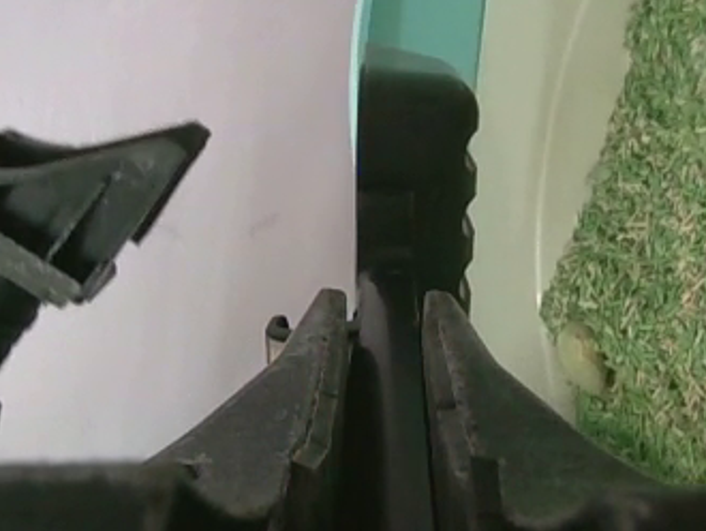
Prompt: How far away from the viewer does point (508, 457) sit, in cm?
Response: The camera is 8.3 centimetres from point (508, 457).

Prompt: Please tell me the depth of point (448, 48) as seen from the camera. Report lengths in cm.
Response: It's 38.9 centimetres away.

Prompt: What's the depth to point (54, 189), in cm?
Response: The camera is 39.4 centimetres from point (54, 189).

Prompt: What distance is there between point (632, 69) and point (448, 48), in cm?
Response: Straight line: 9.8 centimetres.

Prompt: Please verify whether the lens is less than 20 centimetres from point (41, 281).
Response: nope

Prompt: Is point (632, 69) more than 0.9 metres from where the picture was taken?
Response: nope

